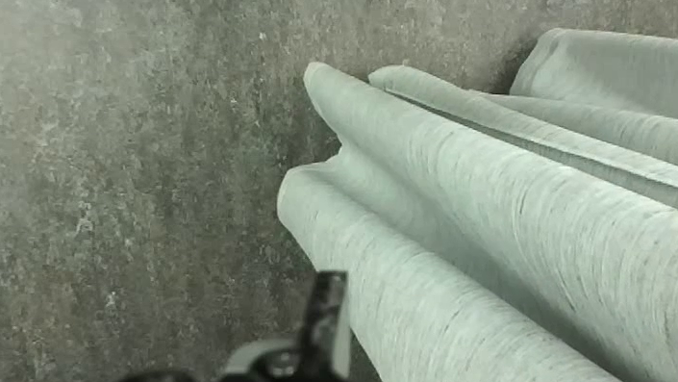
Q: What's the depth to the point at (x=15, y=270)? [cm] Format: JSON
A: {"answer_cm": 142.1}
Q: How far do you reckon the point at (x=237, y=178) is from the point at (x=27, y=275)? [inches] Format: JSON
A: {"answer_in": 17.3}
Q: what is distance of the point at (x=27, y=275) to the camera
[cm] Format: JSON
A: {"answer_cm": 142.5}
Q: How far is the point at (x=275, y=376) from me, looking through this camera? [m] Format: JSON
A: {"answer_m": 0.113}
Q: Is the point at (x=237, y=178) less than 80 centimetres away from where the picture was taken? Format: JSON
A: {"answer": false}
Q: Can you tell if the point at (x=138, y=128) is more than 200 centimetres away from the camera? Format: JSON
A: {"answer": false}
